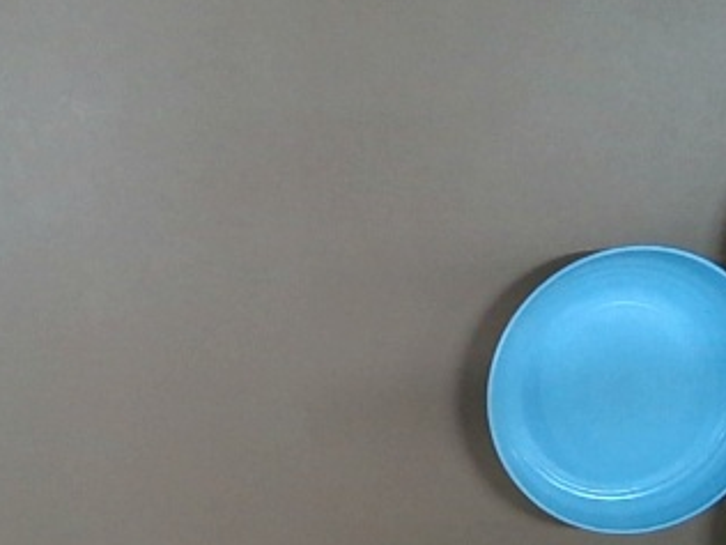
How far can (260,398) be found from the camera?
1.996ft

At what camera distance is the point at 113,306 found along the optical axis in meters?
0.591

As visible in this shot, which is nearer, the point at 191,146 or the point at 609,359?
the point at 191,146

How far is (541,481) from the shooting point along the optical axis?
0.621 m

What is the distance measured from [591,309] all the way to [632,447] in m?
0.102

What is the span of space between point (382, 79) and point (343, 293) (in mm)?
143

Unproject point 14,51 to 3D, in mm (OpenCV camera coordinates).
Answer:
(-228, -145, 571)

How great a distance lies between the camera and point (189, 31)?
0.585m

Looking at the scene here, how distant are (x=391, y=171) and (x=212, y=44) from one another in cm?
14.4

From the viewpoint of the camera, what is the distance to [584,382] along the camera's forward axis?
0.626 m

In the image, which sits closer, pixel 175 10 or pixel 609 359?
pixel 175 10

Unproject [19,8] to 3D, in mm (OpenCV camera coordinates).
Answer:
(-223, -172, 570)

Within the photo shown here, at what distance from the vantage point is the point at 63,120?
1.898 ft

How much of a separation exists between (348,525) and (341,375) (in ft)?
0.354

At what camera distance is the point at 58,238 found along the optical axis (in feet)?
1.914

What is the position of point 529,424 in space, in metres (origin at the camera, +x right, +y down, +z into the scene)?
(0.112, 0.104, 0.619)

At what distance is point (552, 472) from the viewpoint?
62.6 centimetres

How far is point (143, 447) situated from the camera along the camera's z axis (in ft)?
1.970

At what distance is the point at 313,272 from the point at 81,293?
0.158 metres

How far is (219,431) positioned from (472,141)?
10.24 inches

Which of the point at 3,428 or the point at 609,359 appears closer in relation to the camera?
the point at 3,428
